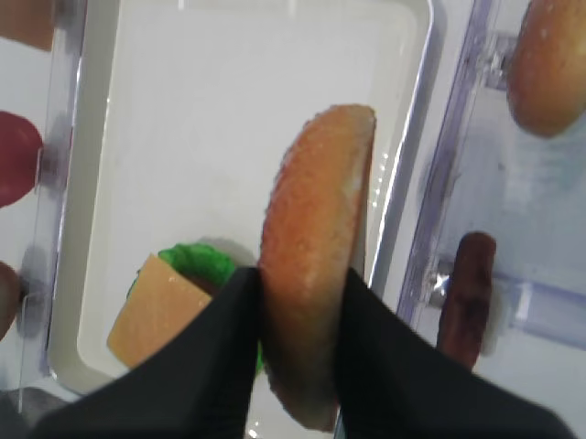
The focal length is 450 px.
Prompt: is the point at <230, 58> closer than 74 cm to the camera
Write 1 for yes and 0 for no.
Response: 1

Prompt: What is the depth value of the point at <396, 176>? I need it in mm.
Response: 294

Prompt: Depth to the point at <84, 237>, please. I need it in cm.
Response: 38.1

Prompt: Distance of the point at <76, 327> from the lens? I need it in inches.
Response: 15.7

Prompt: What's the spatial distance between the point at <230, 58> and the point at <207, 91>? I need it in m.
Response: 0.031

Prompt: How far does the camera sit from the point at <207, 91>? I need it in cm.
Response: 34.1

